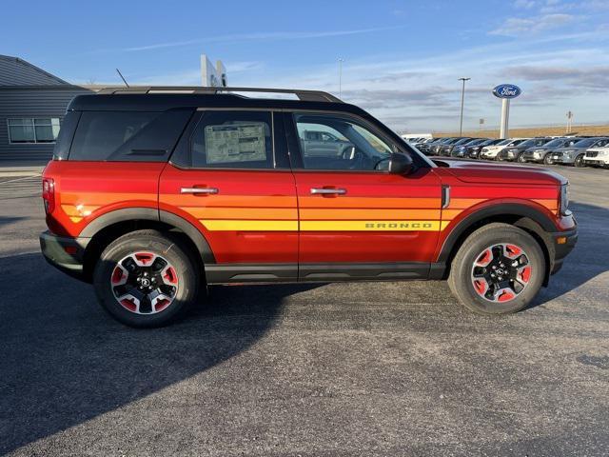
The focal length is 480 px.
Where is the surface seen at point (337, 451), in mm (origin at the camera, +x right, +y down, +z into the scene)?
(171, 1162, 2498)

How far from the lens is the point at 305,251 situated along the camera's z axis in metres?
4.04

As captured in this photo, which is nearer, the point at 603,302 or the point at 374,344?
the point at 374,344

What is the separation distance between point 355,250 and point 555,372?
1710mm

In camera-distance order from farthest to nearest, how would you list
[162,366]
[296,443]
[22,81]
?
[22,81]
[162,366]
[296,443]

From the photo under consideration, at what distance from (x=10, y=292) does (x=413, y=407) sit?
169 inches

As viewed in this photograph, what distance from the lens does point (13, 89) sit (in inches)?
1086

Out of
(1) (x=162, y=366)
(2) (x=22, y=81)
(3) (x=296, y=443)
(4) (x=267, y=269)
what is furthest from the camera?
(2) (x=22, y=81)

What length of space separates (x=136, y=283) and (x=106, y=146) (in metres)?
1.17

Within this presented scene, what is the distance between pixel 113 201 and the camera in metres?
3.84

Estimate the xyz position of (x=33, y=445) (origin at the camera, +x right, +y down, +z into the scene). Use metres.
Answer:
(-1.44, 1.15, 2.55)

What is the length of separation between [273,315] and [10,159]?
99.3 feet

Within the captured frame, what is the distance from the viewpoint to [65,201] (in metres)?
3.83

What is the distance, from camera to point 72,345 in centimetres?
377

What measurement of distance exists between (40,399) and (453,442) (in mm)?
2483

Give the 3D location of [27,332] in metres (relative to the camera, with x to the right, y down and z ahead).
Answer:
(-2.31, 0.87, 4.00)

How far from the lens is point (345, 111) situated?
13.6ft

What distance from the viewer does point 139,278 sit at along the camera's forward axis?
406 centimetres

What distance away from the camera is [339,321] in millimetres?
4215

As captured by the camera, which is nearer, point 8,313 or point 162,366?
point 162,366

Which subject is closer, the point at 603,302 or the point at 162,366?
the point at 162,366

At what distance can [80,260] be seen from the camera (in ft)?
13.0

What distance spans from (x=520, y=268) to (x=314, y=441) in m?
2.70
